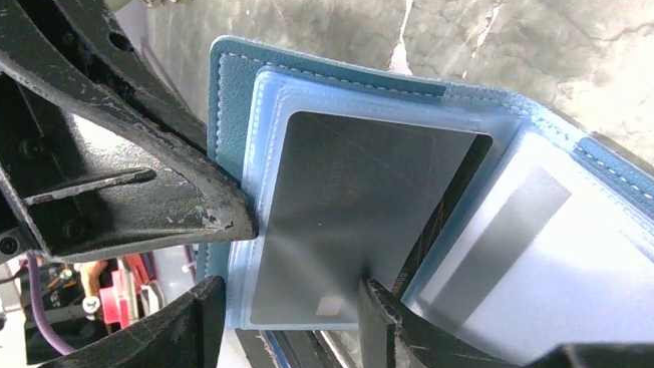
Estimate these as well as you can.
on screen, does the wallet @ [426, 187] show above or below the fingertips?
In the picture, the wallet @ [426, 187] is above the fingertips.

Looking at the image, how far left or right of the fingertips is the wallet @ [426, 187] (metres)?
Close to 0.04 metres right.

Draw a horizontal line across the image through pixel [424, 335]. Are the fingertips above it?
Yes.

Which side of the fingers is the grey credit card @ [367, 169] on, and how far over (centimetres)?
I'd say 2 centimetres right.

